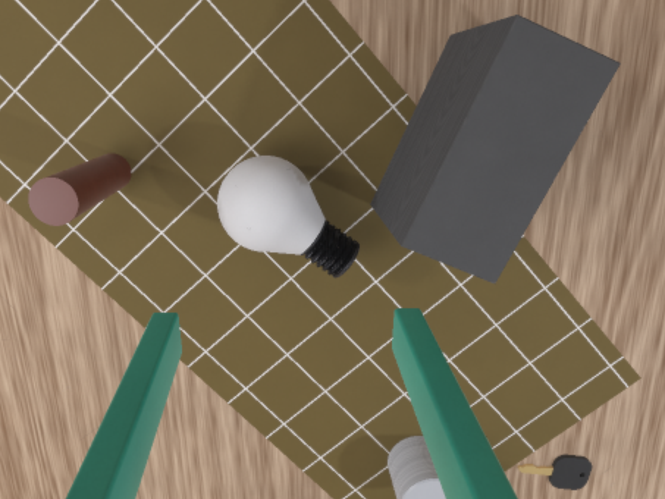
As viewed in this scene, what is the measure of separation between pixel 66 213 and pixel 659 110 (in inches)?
13.17

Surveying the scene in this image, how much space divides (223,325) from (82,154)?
140 millimetres

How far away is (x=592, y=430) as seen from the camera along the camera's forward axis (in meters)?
0.383

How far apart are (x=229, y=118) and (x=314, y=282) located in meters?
0.117

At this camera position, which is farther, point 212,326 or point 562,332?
point 562,332

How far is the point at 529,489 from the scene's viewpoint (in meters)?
0.395

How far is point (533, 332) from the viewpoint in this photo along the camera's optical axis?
353 millimetres

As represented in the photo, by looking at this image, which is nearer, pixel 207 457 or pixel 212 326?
pixel 212 326

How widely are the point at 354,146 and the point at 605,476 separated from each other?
0.311 metres

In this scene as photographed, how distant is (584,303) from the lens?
34.9 centimetres

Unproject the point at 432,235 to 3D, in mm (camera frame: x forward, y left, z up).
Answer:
(232, -45, 7)

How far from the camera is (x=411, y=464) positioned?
34.7cm

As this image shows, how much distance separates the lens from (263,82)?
0.931ft

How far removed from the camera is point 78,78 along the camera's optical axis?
27.2cm

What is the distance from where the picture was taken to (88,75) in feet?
0.893

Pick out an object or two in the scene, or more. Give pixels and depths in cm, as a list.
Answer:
- bulb (281, 215): 25.6 cm
- key (564, 471): 38.8 cm
- box (489, 141): 22.1 cm
- cylinder (78, 188): 21.7 cm

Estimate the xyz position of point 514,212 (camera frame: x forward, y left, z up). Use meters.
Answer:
(0.232, -0.081, 0.017)
